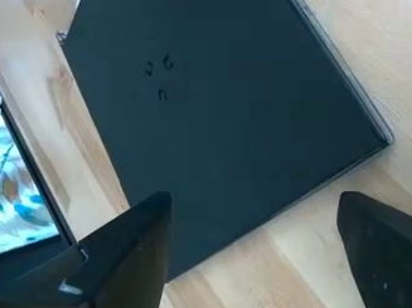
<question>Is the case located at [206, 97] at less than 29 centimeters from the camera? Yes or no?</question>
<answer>Yes.</answer>
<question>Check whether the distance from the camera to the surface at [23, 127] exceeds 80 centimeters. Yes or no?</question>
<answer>No.</answer>
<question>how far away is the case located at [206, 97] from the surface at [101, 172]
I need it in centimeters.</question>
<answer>10.6 centimeters.</answer>
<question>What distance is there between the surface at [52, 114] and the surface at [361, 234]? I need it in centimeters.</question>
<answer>21.9 centimeters.</answer>
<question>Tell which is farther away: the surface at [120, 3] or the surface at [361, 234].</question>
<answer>The surface at [120, 3].</answer>
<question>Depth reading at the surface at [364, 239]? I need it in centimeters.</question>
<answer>9.0 centimeters.</answer>
